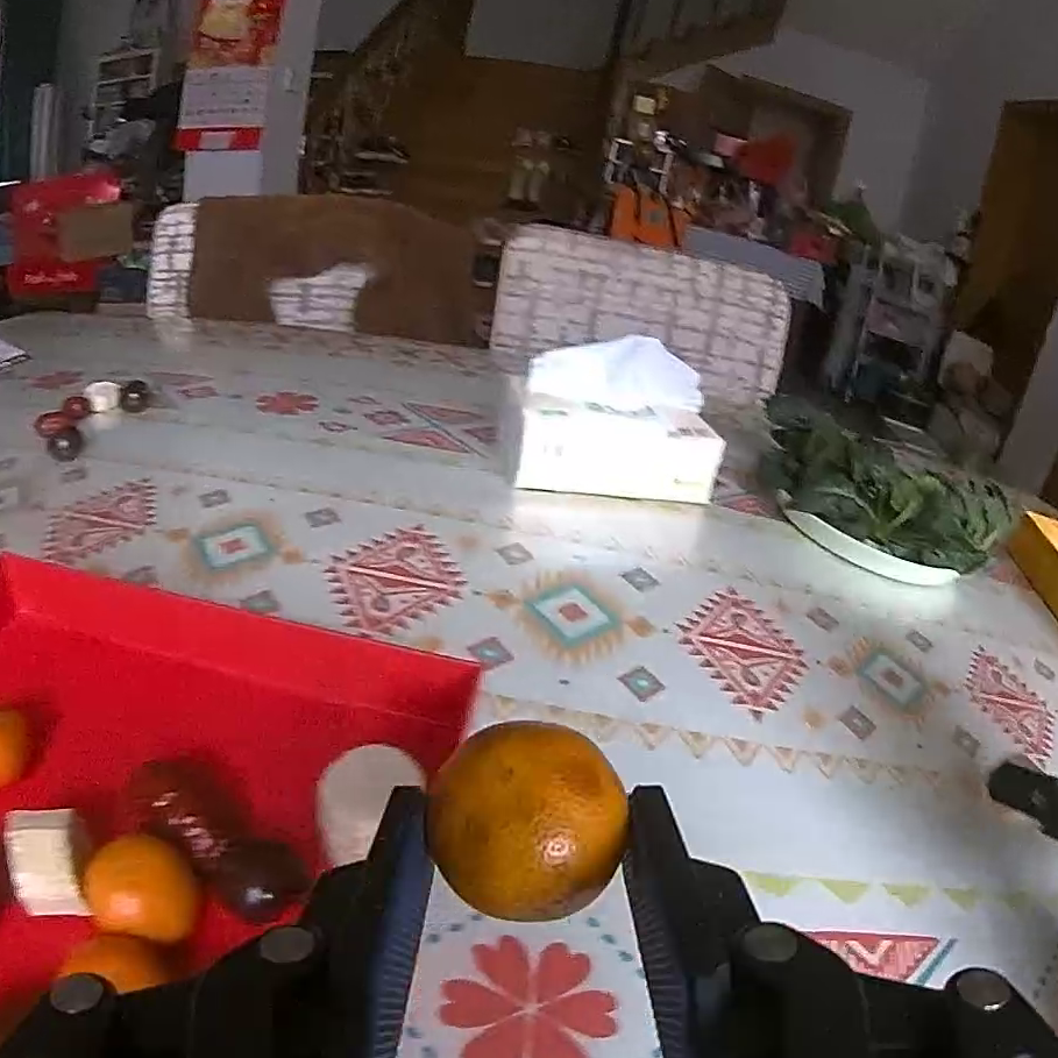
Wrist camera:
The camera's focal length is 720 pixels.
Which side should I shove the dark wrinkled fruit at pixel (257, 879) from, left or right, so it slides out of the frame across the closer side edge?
right
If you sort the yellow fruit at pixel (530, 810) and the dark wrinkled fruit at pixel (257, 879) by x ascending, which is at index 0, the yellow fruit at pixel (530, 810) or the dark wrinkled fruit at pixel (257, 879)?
the dark wrinkled fruit
